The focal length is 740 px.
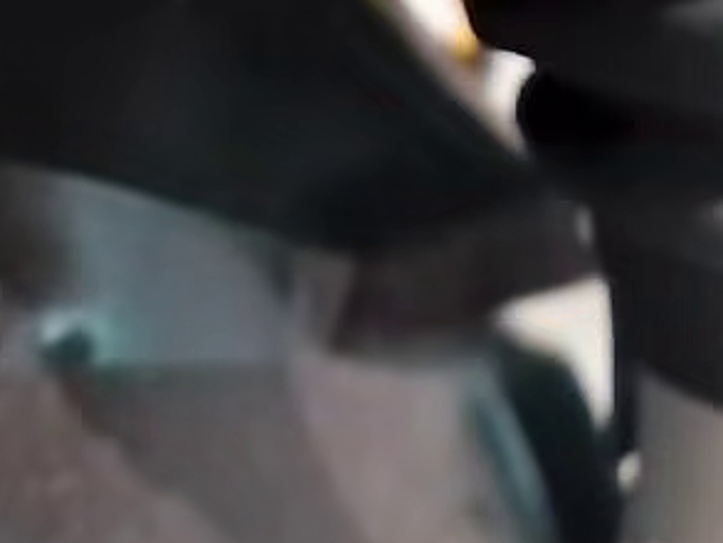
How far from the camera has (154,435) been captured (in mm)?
113

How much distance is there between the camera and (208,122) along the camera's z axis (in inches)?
4.20

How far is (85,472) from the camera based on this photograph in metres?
0.100

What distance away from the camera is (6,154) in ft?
0.345

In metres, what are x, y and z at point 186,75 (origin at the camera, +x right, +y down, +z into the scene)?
(-0.024, -0.027, 0.099)

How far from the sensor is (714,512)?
121mm

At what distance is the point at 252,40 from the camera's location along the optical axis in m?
0.094

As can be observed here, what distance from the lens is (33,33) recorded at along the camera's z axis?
0.097 m

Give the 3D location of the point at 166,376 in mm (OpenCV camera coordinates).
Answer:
(-31, 17, 117)

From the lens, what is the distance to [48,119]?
4.20 inches

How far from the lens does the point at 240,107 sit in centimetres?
10.4

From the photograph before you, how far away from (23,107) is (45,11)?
18mm

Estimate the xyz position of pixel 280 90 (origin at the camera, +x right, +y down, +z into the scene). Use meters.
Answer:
(-0.011, -0.025, 0.102)
